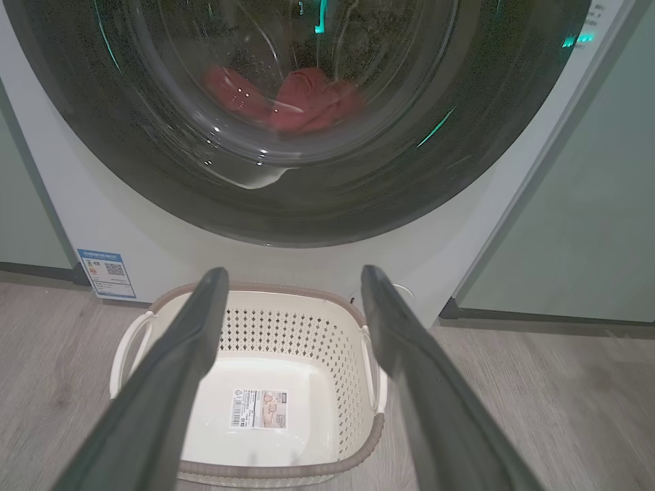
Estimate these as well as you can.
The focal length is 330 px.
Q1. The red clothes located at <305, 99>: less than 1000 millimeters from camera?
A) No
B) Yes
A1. B

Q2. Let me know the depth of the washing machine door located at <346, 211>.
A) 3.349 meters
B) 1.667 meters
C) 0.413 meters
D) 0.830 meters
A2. C

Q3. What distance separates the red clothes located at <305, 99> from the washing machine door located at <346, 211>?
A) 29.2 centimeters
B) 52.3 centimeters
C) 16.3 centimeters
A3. C

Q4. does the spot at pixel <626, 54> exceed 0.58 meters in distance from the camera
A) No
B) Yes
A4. A

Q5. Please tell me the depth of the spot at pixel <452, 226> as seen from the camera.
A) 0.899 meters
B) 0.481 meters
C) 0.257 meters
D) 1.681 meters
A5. B

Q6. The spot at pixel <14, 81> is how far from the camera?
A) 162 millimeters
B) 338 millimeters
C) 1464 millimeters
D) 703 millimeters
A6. B

